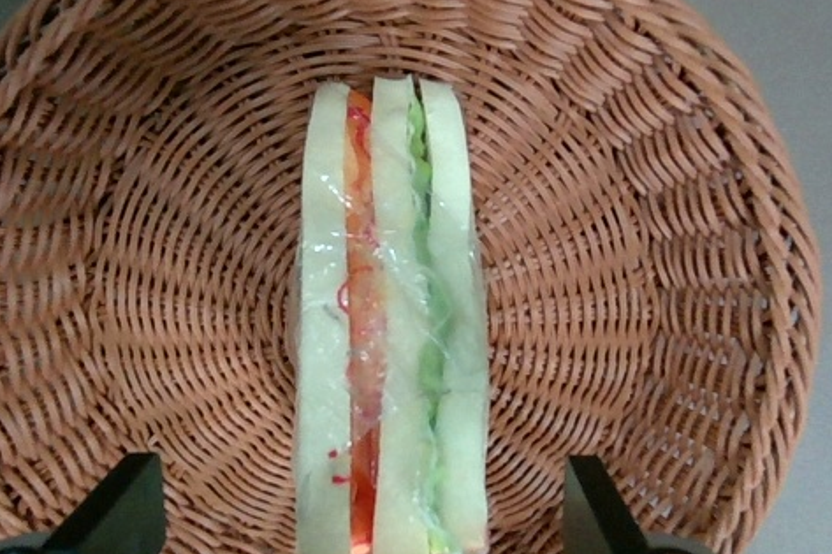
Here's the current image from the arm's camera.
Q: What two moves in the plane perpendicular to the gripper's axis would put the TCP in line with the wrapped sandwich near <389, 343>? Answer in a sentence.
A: Shift 5 millimeters to the right and 27 millimeters up.
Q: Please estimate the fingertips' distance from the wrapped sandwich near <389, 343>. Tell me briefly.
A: About 29 millimeters from the wrapped sandwich near <389, 343>.
